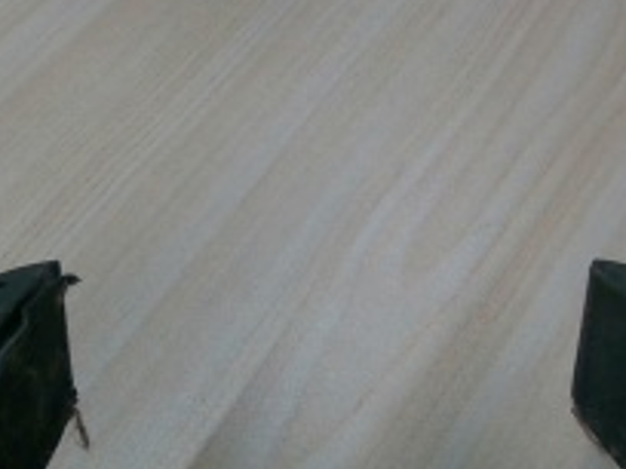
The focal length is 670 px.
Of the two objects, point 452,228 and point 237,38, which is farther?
point 237,38

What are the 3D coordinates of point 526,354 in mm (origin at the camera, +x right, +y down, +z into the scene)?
(42, 24, 134)

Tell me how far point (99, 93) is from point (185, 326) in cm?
7.8

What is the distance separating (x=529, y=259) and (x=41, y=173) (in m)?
0.12

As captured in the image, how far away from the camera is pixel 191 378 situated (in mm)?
136

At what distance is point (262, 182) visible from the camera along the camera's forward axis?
16.2 cm

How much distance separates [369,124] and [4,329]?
0.11 meters

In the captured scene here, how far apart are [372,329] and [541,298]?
3.5 cm

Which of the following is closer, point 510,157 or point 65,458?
point 65,458

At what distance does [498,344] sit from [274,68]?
9.5 cm

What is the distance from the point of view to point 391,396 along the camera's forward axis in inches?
5.16

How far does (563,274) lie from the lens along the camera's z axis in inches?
5.60

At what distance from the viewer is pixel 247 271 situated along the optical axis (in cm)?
14.9

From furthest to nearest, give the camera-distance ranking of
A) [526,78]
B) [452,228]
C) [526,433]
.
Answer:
[526,78]
[452,228]
[526,433]

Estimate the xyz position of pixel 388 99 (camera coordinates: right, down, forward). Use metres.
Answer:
(0.019, -0.034, 0.172)

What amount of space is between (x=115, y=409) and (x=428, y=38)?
0.12m

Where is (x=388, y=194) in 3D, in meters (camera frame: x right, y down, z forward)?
(0.017, -0.009, 0.157)

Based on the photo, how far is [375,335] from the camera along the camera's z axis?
0.14 m

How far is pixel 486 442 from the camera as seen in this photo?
0.410 feet

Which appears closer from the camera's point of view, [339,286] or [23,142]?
[339,286]

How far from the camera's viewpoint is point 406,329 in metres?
0.14

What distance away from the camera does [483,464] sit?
12.3cm

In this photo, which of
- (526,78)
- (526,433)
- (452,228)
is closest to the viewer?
(526,433)
